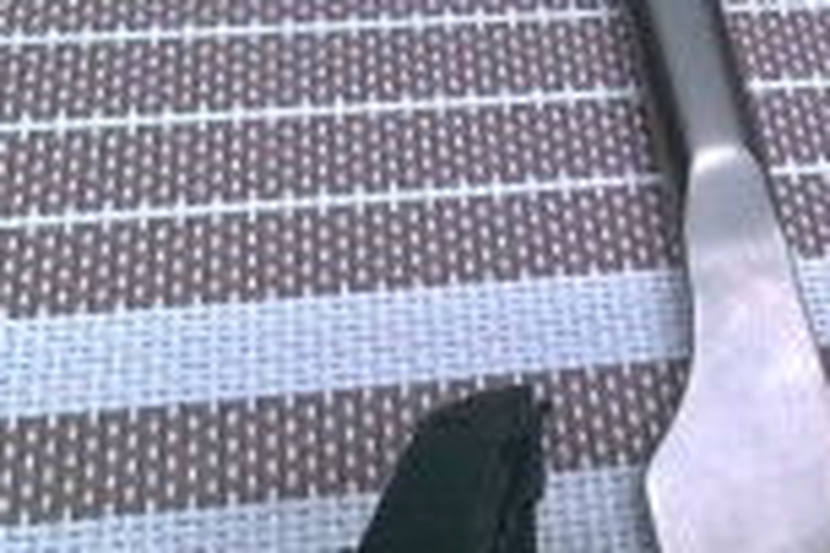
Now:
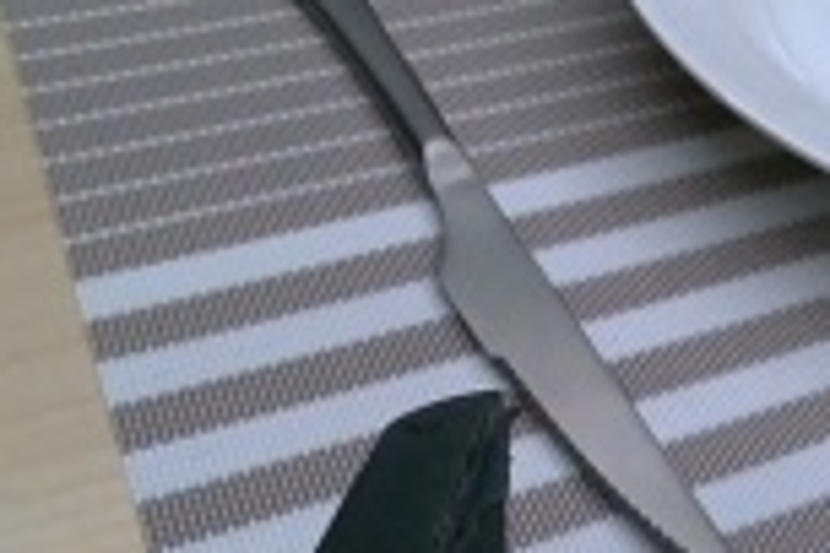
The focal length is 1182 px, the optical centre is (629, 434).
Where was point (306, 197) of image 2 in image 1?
[437, 212]
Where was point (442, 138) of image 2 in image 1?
[737, 149]
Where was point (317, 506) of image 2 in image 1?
out of view
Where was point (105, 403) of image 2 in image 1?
out of view
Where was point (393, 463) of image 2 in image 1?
on the gripper
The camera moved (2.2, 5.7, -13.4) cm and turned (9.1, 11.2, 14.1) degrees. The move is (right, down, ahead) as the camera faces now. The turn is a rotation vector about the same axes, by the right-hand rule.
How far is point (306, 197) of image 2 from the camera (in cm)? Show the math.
Same point in image 1: (437, 212)
Lens distortion: small
With the camera's turn undone = (437, 212) rotated by (-9.1, -11.2, -14.1) degrees = (167, 479)
Parallax in y = 479 − 197 = 282 px
Pixels from centre = 479 − 434 = 45 px
Depth = (focal length × move down − pixels from centre × move ahead) / parallax = (1182 × 5.7 − 45 × (-13.4)) / 282 = (6737.4 − (-603)) / 282 = 7340.4 / 282 = 26.0 cm
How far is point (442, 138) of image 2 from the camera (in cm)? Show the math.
Same point in image 1: (737, 149)
Lens distortion: small
With the camera's turn undone = (737, 149) rotated by (-9.1, -11.2, -14.1) degrees = (459, 350)
Parallax in y = 350 − 138 = 212 px
Pixels from centre = 350 − 434 = -84 px
Depth = (focal length × move down − pixels from centre × move ahead) / parallax = (1182 × 5.7 − (-84) × (-13.4)) / 212 = (6737.4 − 1125.6) / 212 = 5611.8 / 212 = 26.5 cm
